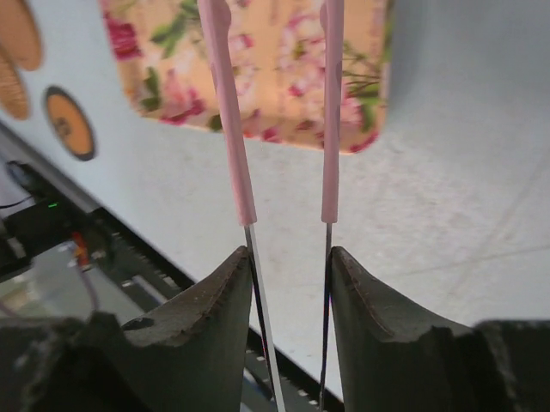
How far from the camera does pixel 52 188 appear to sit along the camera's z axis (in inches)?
20.06

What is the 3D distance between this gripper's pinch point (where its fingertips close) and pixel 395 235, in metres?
0.095

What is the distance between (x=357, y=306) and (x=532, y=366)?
0.054 meters

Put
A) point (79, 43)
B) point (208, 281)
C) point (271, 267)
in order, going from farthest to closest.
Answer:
point (79, 43)
point (271, 267)
point (208, 281)

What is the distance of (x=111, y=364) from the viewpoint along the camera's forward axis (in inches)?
1.65

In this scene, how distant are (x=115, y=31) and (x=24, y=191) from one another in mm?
374

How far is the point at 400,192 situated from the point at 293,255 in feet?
0.352

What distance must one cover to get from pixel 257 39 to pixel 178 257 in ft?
0.842

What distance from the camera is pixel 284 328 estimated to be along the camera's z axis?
337 mm

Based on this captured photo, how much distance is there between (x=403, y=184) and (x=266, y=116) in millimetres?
93

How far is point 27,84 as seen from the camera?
16.96 inches

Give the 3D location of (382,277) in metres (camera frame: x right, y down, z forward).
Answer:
(0.071, 0.047, 0.239)

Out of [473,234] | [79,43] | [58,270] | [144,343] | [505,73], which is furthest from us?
[58,270]

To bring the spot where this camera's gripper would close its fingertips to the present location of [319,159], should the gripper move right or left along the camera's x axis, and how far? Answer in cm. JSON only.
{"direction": "right", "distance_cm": 2.1}

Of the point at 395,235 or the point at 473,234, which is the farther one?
the point at 395,235

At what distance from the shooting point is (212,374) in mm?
75

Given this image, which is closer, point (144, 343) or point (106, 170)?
point (144, 343)

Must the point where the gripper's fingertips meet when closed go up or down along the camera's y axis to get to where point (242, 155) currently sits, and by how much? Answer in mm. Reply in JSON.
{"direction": "up", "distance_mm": 37}

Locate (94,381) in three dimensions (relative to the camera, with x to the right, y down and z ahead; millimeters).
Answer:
(-19, 18, 39)

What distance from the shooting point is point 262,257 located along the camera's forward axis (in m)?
0.309

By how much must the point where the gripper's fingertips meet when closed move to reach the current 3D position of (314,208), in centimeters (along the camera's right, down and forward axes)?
(2.1, -1.7, 9.9)

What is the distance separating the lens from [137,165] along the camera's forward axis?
363mm

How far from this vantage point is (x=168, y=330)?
2.68 inches

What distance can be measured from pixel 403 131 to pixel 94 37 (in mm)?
269

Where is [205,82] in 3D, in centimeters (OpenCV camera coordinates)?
(-4.7, -8.4, 25.3)

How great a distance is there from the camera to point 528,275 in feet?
0.589

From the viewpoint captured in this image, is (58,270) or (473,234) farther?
(58,270)
